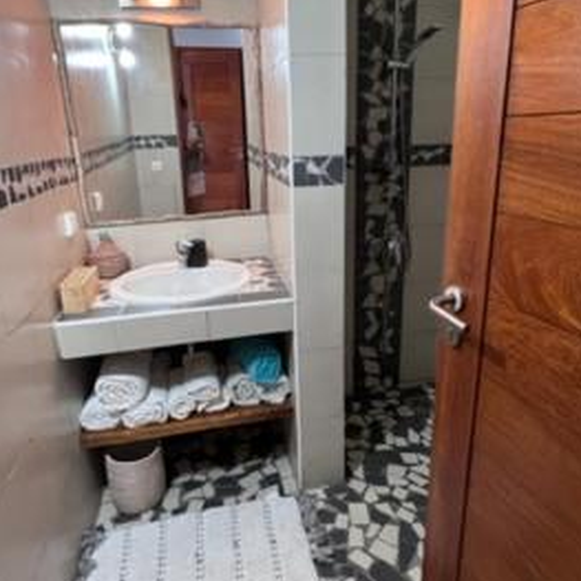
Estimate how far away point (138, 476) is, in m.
1.683
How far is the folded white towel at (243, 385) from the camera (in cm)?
170.5
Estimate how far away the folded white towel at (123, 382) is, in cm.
161.5
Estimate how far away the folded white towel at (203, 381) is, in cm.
168.6
